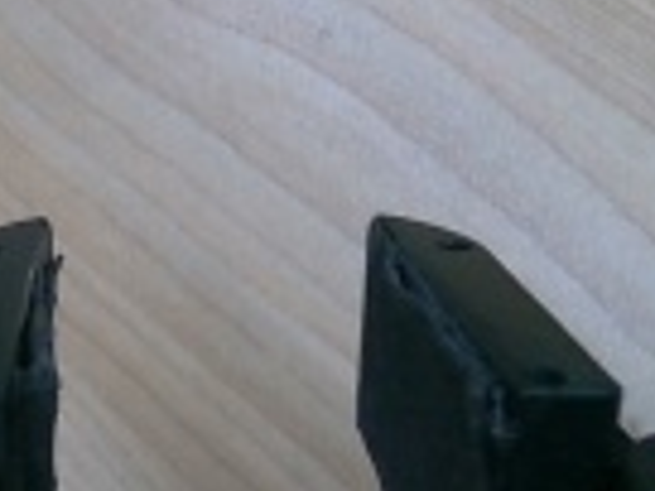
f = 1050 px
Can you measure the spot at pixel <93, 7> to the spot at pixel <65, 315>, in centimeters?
5.5 cm
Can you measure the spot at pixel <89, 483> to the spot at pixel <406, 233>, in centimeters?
7.3 cm
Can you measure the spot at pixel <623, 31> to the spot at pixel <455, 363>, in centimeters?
11.0 cm
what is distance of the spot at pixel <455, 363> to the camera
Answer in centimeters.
8.0 cm
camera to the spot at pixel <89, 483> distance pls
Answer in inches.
5.8 in
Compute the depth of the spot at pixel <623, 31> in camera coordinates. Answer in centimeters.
17.5 cm
